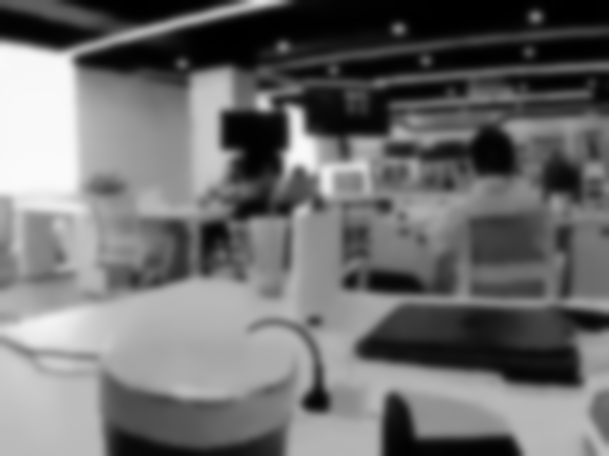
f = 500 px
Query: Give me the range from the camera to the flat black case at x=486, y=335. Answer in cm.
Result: 71
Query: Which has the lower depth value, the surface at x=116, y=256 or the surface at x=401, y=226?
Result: surface at x=401, y=226
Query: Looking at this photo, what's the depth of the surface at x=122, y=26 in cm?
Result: 494
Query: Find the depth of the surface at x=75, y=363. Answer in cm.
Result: 67
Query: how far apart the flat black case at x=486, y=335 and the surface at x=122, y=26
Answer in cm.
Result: 537
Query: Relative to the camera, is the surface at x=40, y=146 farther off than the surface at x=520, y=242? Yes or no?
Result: Yes.
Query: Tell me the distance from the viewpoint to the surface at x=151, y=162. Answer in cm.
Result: 636
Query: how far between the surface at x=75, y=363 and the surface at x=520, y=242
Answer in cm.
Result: 198
